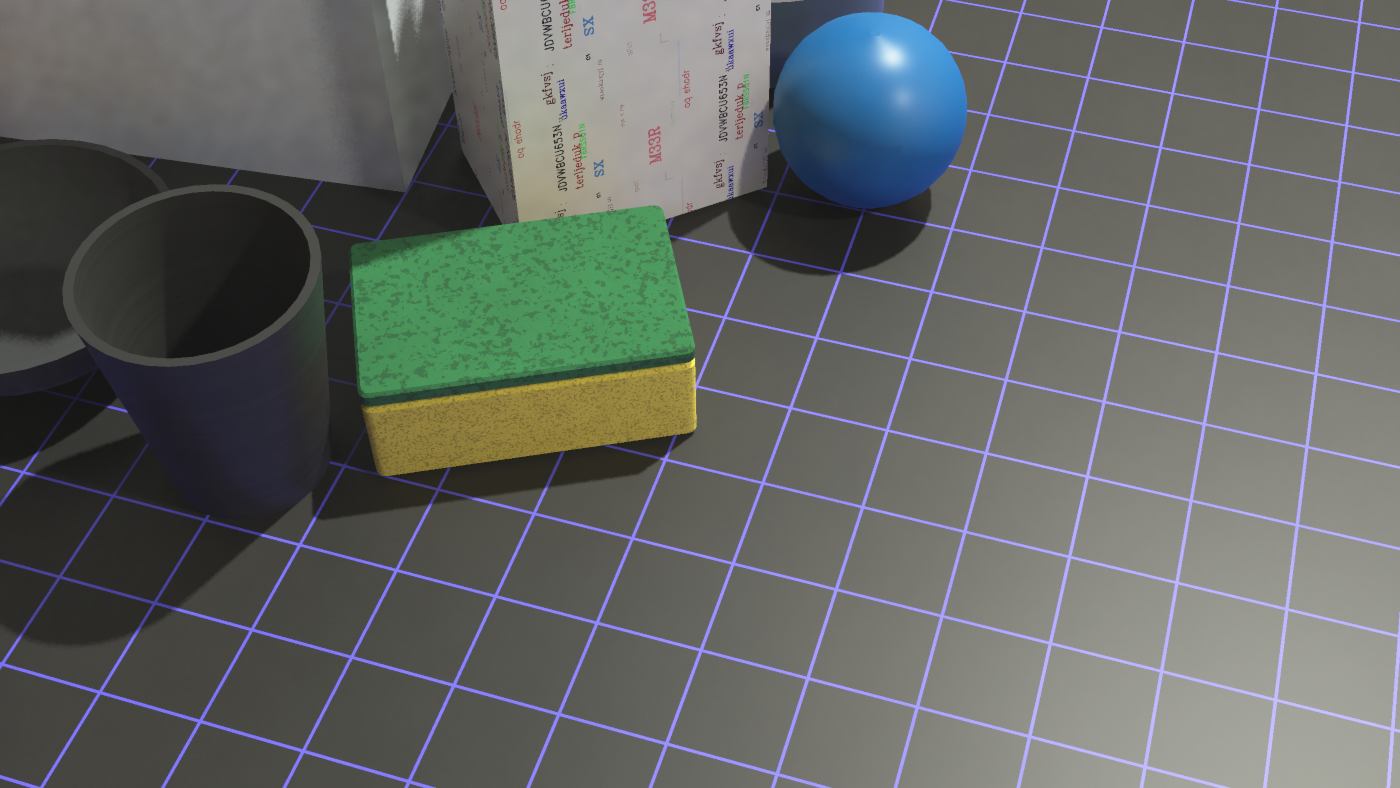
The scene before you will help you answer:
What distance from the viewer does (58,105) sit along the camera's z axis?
2.142 ft

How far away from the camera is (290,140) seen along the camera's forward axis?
642 millimetres

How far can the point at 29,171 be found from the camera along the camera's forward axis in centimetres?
62.4

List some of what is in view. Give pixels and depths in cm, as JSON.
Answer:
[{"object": "sponge", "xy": [521, 340], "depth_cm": 54.6}, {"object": "ball", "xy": [870, 110], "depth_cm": 59.1}]

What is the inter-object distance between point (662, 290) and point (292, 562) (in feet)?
0.46

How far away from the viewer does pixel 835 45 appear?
59.9cm

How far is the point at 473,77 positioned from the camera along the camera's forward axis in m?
0.60

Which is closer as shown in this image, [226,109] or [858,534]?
[858,534]

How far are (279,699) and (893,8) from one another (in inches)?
14.66

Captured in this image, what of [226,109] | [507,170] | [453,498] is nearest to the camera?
[453,498]

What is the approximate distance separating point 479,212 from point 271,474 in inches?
5.73

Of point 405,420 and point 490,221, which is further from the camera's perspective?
point 490,221

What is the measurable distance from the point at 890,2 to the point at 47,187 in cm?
32.9

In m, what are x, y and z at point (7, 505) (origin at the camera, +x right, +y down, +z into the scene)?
(-0.216, 0.035, 0.559)

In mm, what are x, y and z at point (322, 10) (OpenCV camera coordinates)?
(-125, -127, 592)

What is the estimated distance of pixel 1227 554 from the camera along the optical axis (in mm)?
541

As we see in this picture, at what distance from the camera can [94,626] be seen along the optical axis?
52.9cm

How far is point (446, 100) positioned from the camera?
0.68 meters
